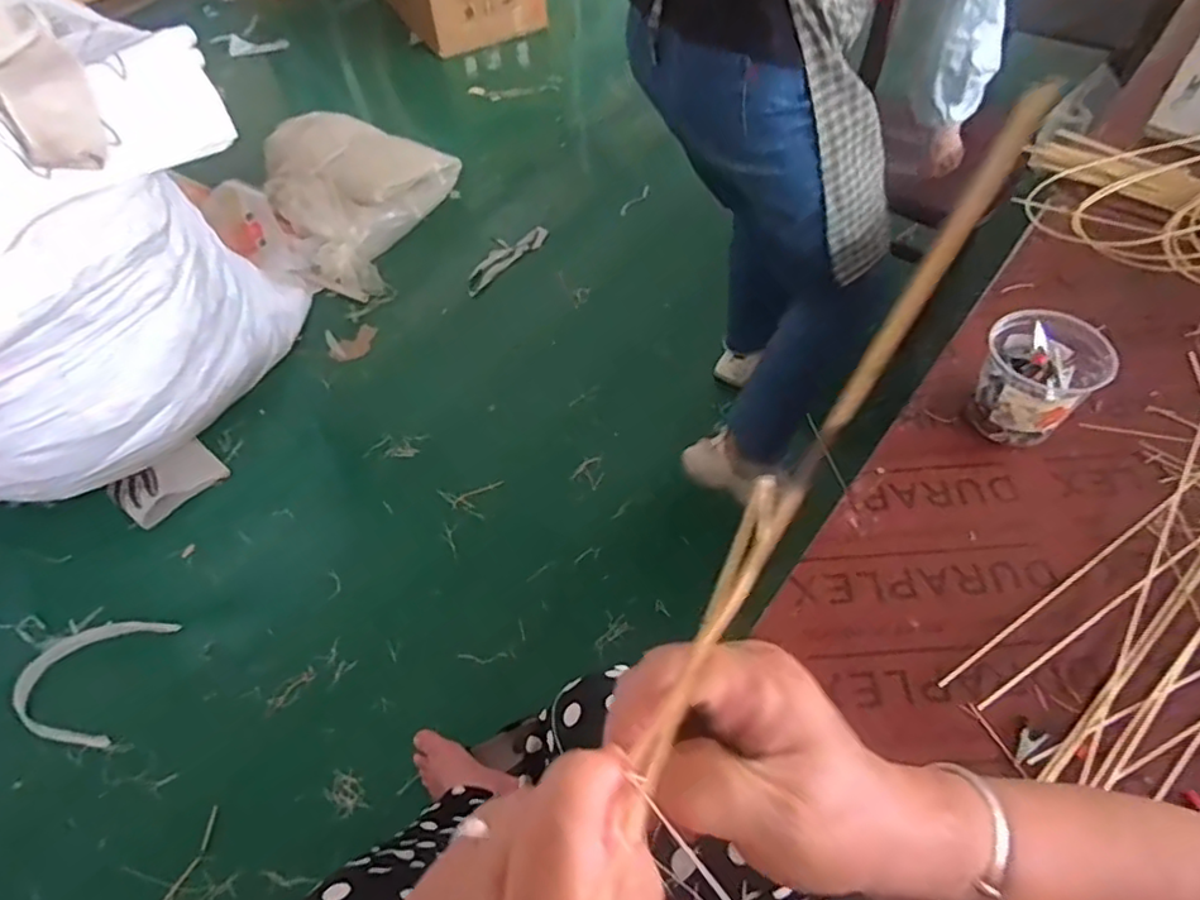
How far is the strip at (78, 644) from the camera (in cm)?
140.1
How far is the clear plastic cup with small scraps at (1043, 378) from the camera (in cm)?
77.4
